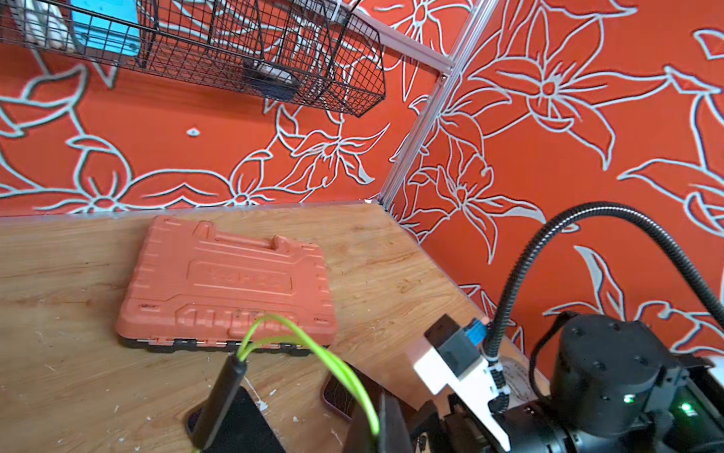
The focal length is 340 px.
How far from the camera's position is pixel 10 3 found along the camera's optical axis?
0.28m

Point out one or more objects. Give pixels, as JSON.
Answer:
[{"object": "earphone cable", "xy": [325, 352]}]

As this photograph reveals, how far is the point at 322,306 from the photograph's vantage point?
0.51 meters

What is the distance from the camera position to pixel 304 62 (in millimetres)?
610

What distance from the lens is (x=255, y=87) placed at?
47.0 centimetres

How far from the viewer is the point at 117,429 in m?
0.35

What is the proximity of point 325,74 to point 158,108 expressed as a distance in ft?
0.88

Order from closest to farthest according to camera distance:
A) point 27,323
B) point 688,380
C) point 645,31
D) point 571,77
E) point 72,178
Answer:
point 688,380
point 27,323
point 72,178
point 645,31
point 571,77

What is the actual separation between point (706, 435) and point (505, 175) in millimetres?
653

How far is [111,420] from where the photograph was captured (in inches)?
13.88

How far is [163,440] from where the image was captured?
1.175ft

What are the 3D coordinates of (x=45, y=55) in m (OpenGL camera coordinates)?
(-0.363, 0.183, -0.399)

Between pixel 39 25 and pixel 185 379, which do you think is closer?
pixel 39 25

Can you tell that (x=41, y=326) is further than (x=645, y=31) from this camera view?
No

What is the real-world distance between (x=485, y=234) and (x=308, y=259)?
493 millimetres

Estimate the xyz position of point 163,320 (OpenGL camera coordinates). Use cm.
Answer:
(-22.7, -10.1, -39.5)

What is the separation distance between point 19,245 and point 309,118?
1.560 ft

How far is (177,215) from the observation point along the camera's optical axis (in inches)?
24.20
